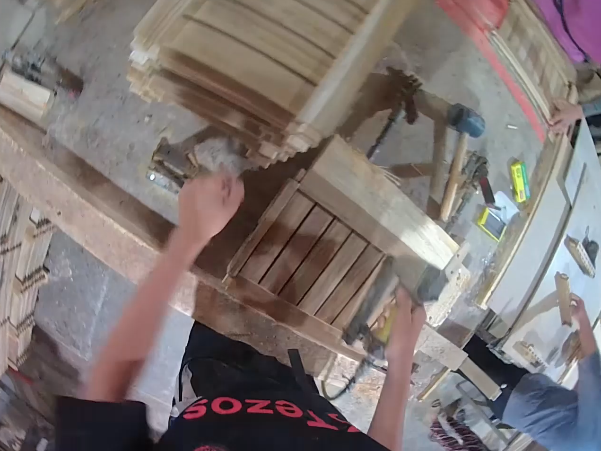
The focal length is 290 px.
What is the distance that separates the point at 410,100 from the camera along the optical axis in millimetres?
559

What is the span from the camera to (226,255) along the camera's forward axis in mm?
621

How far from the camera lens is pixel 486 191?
62.6 centimetres

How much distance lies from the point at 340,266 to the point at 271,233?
6.73 inches

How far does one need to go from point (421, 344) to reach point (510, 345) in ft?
1.573

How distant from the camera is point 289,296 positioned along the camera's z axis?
632 millimetres

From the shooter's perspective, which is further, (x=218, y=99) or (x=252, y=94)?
(x=218, y=99)

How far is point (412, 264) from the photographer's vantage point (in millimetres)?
463

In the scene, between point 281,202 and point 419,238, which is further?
point 419,238

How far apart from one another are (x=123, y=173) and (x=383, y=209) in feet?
1.865

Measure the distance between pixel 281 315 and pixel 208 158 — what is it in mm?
371

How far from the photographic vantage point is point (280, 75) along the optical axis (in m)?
0.345

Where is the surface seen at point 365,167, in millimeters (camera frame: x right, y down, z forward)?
(133, -119, 582)

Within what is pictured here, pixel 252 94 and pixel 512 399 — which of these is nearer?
pixel 252 94

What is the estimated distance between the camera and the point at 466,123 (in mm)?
614

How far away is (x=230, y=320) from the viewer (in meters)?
0.581

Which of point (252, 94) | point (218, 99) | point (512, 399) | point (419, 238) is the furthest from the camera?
point (512, 399)

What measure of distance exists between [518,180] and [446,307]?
1.528 ft

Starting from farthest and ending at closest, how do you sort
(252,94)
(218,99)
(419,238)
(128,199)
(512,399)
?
(512,399) → (419,238) → (128,199) → (218,99) → (252,94)

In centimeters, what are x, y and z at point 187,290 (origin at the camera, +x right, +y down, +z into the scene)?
(-22.9, 12.9, 54.8)

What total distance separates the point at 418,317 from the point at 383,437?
0.705 ft

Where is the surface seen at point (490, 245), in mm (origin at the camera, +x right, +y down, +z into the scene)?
(593, 56, 770)

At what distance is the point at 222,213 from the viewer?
0.418m
